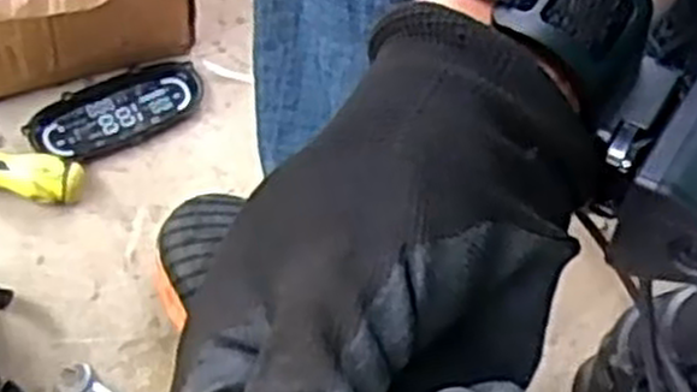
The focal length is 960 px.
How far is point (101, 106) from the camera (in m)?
0.69
